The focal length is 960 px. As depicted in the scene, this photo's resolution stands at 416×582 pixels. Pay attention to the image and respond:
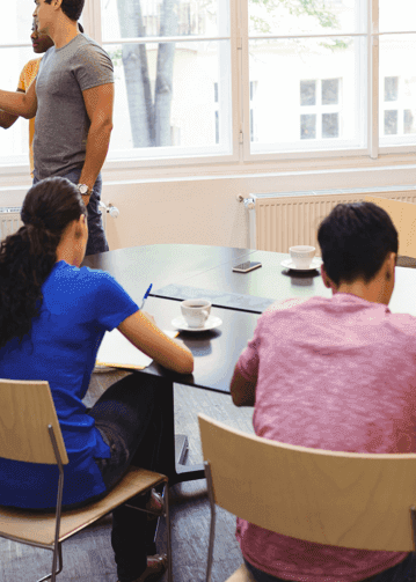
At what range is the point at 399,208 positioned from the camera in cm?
356

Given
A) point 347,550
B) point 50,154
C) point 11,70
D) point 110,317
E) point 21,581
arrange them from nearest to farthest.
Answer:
point 347,550 < point 110,317 < point 21,581 < point 50,154 < point 11,70

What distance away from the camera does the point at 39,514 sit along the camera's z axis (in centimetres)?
221

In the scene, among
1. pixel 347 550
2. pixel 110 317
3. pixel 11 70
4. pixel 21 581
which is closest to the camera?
pixel 347 550

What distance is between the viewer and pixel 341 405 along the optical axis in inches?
69.3

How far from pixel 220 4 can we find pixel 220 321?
3.29 m

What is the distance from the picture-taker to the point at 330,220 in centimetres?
193

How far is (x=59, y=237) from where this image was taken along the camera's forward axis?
226 centimetres

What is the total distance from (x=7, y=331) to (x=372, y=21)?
3961mm

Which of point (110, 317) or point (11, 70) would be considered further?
point (11, 70)

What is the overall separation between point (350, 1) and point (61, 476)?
4.25 meters

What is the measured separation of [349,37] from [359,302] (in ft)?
13.4

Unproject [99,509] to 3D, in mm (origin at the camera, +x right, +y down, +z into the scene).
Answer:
(-248, 497, 2203)

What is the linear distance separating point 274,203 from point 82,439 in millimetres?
3305

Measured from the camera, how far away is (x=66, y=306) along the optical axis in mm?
2170

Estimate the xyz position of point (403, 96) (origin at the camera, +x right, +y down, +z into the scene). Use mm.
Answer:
(1183, -1176, 5756)

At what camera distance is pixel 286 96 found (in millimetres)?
5614

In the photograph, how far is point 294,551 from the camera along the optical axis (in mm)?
1828

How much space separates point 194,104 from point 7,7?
3.87ft

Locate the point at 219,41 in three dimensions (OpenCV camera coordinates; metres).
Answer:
(0.07, -1.43, 5.42)

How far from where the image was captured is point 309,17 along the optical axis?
5.51 m

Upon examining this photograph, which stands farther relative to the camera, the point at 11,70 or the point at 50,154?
the point at 11,70

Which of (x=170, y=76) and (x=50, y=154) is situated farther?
(x=170, y=76)
